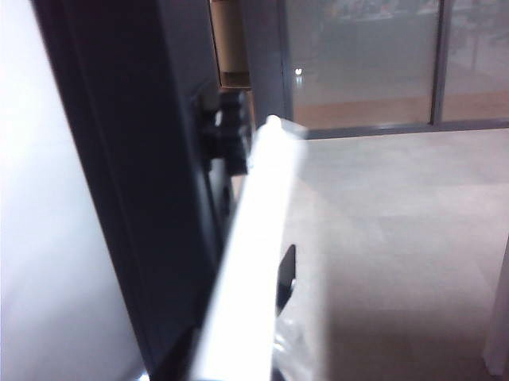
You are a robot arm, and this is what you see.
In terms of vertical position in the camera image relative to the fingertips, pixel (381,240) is further up.
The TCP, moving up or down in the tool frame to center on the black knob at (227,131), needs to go 0.047m up.
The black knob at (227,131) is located 0.052m from the end effector's fingertips.
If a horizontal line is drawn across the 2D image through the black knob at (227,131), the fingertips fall below it.
